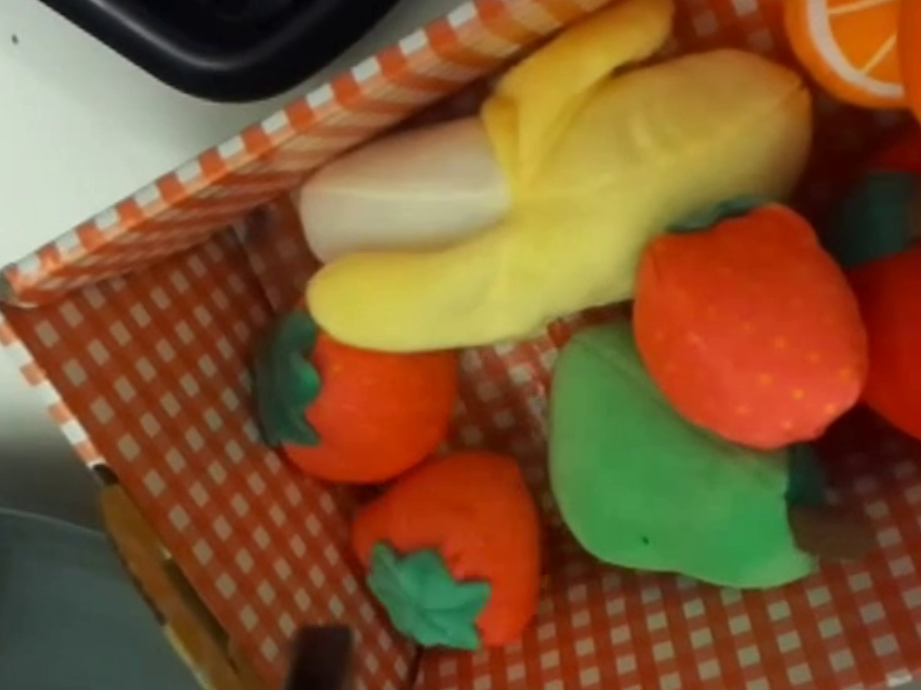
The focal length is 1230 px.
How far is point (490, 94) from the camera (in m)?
0.293
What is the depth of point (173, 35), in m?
0.312
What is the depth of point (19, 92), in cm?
34.7
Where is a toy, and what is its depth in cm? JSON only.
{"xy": [649, 142], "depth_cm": 28.1}
